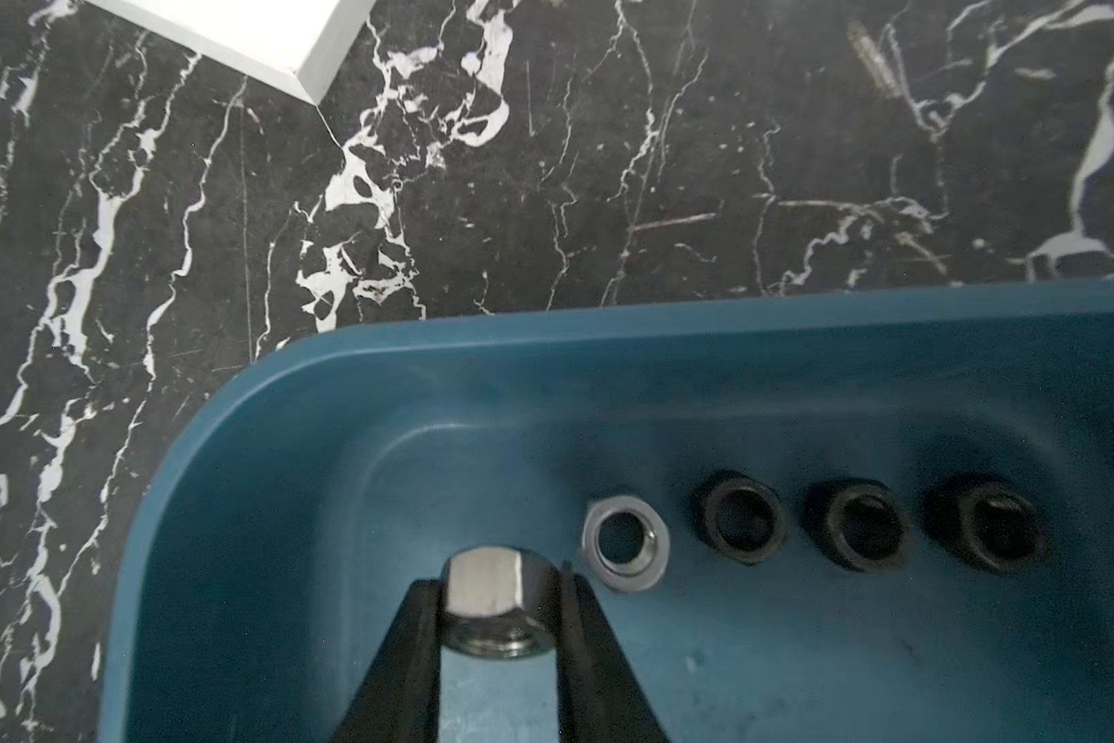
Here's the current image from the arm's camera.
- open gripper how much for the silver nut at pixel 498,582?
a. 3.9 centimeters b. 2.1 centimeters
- b
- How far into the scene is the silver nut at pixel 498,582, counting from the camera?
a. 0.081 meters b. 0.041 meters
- a
